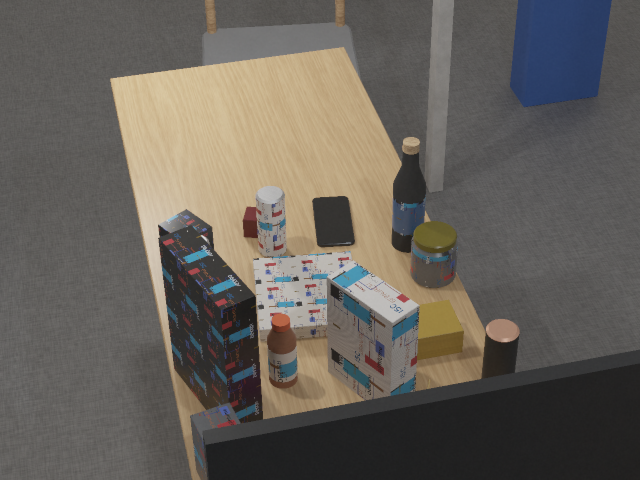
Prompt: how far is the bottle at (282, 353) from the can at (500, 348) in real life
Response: 35 cm.

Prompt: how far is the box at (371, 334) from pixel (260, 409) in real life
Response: 21 cm.

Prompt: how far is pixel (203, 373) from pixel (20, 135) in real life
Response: 234 cm.

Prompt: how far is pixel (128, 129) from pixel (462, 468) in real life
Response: 147 cm.

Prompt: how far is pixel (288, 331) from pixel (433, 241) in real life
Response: 35 cm.

